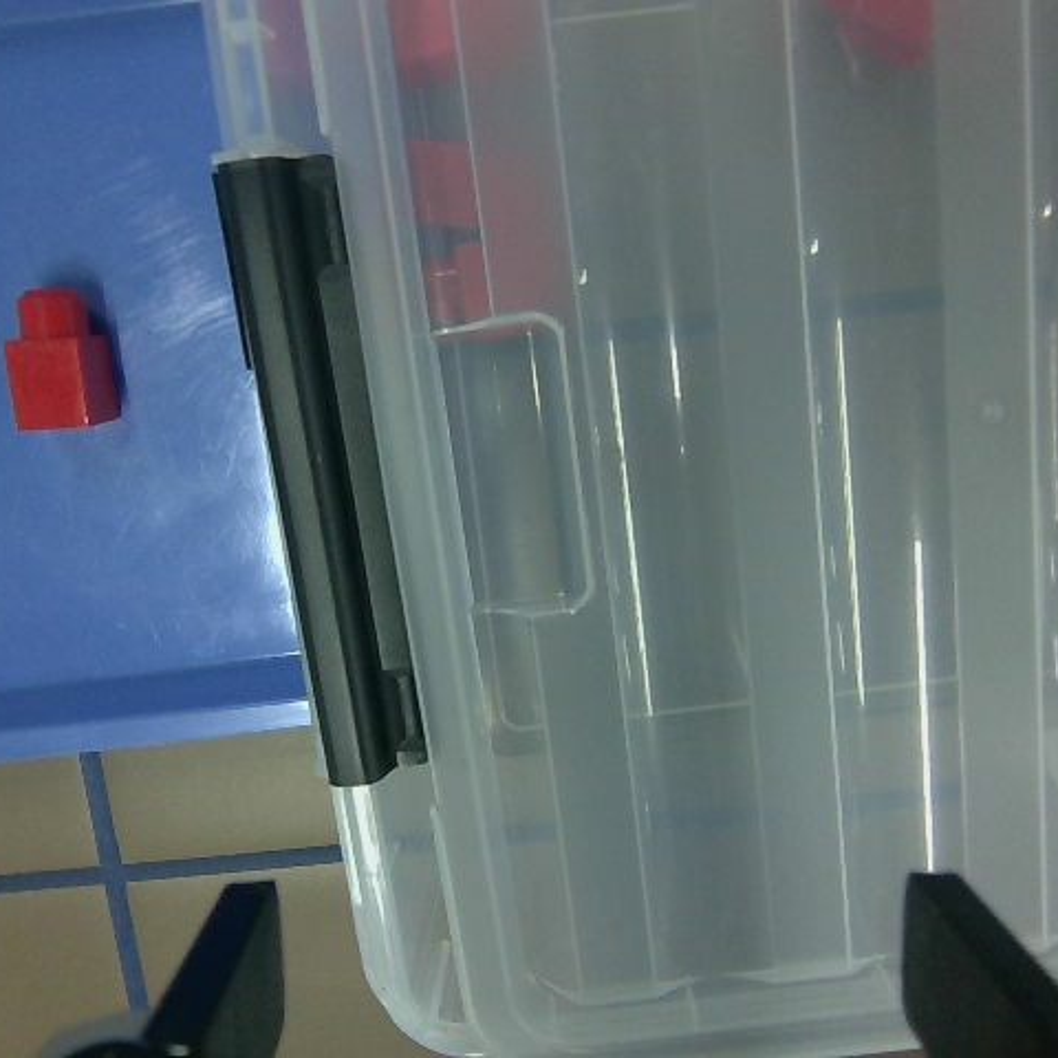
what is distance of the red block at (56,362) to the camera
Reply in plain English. Looking through the camera, the red block at (56,362) is about 41.1 cm away.
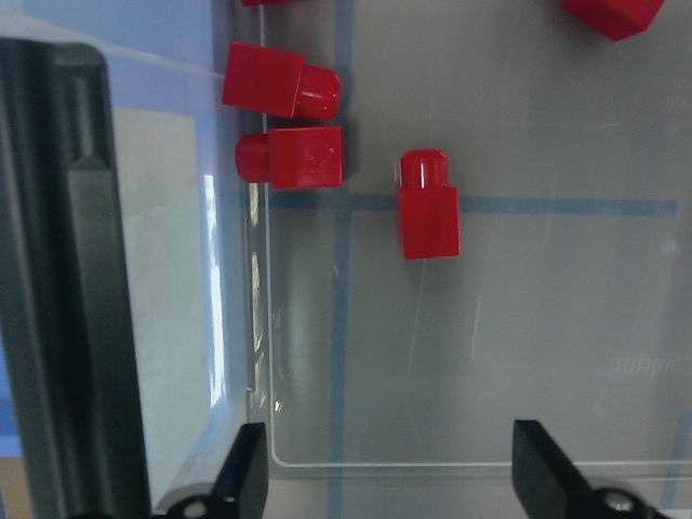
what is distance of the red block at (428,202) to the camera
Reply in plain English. Looking through the camera, the red block at (428,202) is about 26.3 cm away.
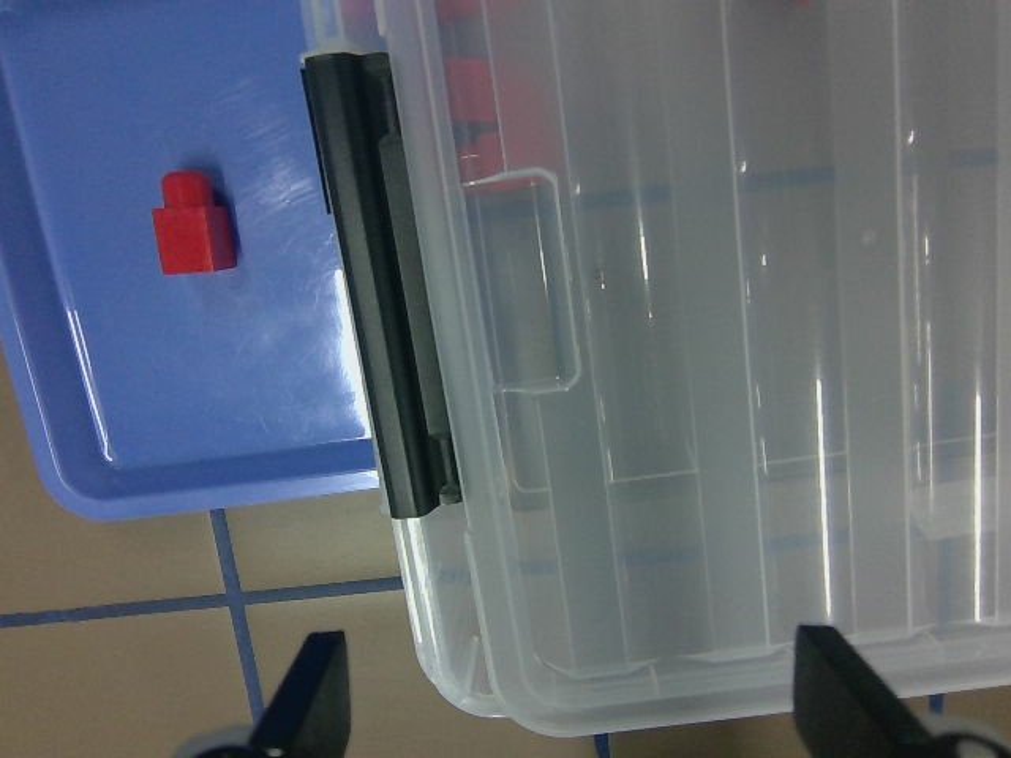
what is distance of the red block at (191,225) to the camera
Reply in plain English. Looking through the camera, the red block at (191,225) is about 40.9 cm away.
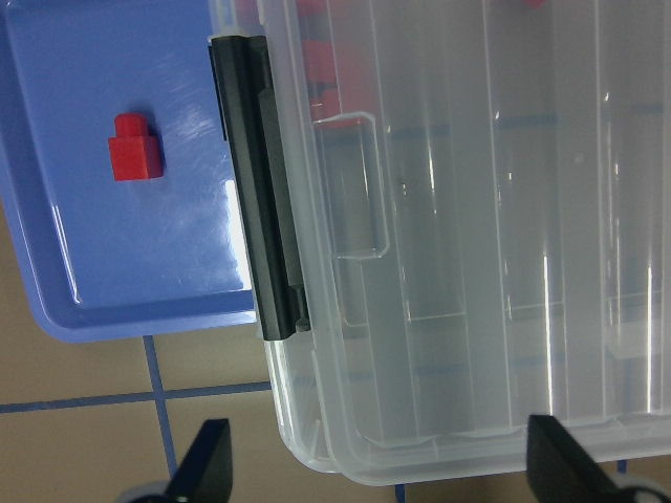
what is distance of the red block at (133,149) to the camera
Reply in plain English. Looking through the camera, the red block at (133,149) is about 41.3 cm away.
